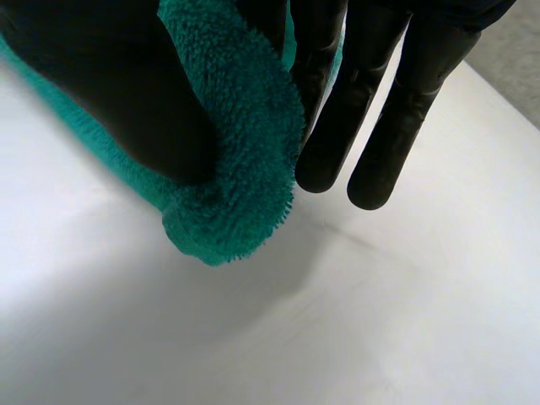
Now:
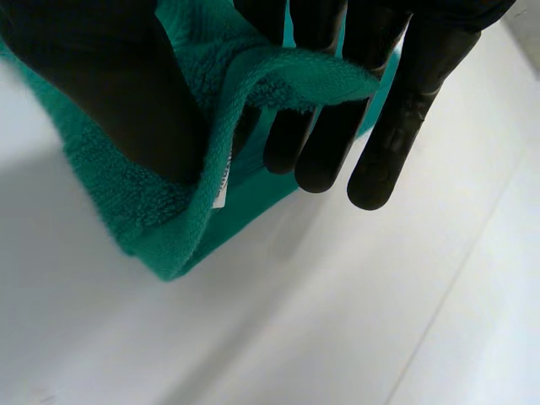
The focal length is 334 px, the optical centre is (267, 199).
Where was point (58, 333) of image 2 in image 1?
out of view
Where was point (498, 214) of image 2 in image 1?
out of view
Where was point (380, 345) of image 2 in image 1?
out of view
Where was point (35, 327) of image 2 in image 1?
out of view
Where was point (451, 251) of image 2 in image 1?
out of view
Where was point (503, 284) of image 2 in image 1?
out of view
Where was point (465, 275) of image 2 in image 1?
out of view
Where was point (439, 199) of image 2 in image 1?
out of view
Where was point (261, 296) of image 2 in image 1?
out of view
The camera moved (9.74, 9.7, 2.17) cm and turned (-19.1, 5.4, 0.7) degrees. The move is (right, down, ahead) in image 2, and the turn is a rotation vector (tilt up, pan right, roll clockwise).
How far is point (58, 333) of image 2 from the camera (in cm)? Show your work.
Same point in image 1: out of view, so can't triangulate
Depth by eye ≈ 12.9 cm
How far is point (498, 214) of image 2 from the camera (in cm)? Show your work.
Same point in image 1: out of view, so can't triangulate
Depth by eye ≈ 27.6 cm
